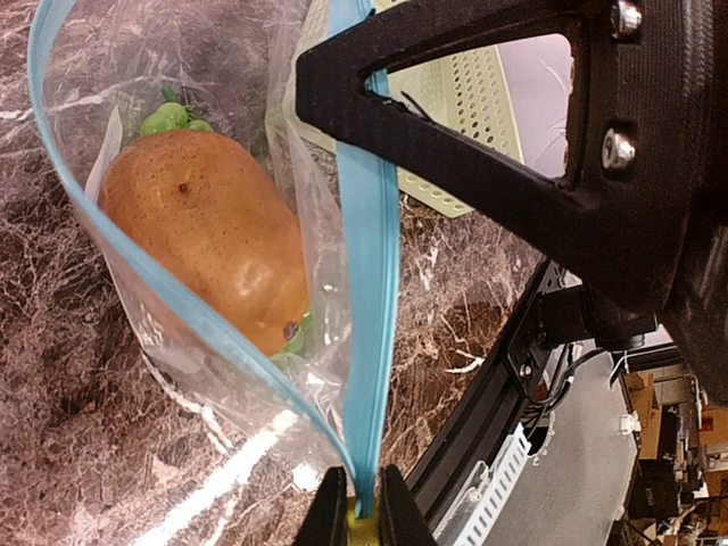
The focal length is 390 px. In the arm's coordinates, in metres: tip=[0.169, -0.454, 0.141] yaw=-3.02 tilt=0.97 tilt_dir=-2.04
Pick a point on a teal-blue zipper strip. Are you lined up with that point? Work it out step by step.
Teal-blue zipper strip: pixel (367, 179)
Where the gripper would land if lowered vertically: (213, 438)
Error right in the picture ≈ -0.021 m (measured parallel to the ground, though from here the point appears right of the landing spot)
Error up in the picture ≈ 0.067 m
Picture right, in the arm's axes = (cos(yaw), sin(yaw)) = (cos(-3.02), sin(-3.02)) = (-0.993, -0.121)
Picture up, in the arm's axes = (-sin(yaw), cos(yaw)) = (0.121, -0.993)
Move = error right · picture right + error up · picture up = -0.021 · (-0.993, -0.121) + 0.067 · (0.121, -0.993) = (0.029, -0.064) m
Goal = tip + move = (0.169, -0.454) + (0.029, -0.064) = (0.198, -0.518) m
Length of the move = √(0.029² + (-0.064)²) = 0.070 m
Lined up (within 0.02 m)? 0.070 ≥ 0.02, so no
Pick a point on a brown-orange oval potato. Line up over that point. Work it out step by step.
Brown-orange oval potato: pixel (185, 192)
Where the gripper would land if lowered vertically: (213, 438)
Error right in the picture ≈ -0.047 m
Error up in the picture ≈ 0.086 m
Picture right, in the arm's axes = (cos(yaw), sin(yaw)) = (cos(-3.02), sin(-3.02)) = (-0.993, -0.121)
Picture up, in the arm's axes = (-sin(yaw), cos(yaw)) = (0.121, -0.993)
Move = error right · picture right + error up · picture up = -0.047 · (-0.993, -0.121) + 0.086 · (0.121, -0.993) = (0.057, -0.080) m
Goal = tip + move = (0.169, -0.454) + (0.057, -0.080) = (0.226, -0.534) m
Length of the move = √(0.057² + (-0.080)²) = 0.098 m
Already lined up (within 0.02 m)? 0.098 ≥ 0.02, so no
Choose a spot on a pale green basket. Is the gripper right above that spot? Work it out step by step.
Pale green basket: pixel (461, 88)
Where the gripper would land if lowered vertically: (213, 438)
Error right in the picture ≈ 0.225 m
Error up in the picture ≈ 0.354 m
Picture right, in the arm's axes = (cos(yaw), sin(yaw)) = (cos(-3.02), sin(-3.02)) = (-0.993, -0.121)
Picture up, in the arm's axes = (-sin(yaw), cos(yaw)) = (0.121, -0.993)
Move = error right · picture right + error up · picture up = 0.225 · (-0.993, -0.121) + 0.354 · (0.121, -0.993) = (-0.181, -0.379) m
Goal = tip + move = (0.169, -0.454) + (-0.181, -0.379) = (-0.012, -0.833) m
Length of the move = √((-0.181)² + (-0.379)²) = 0.420 m
Lined up (within 0.02 m)? 0.420 ≥ 0.02, so no
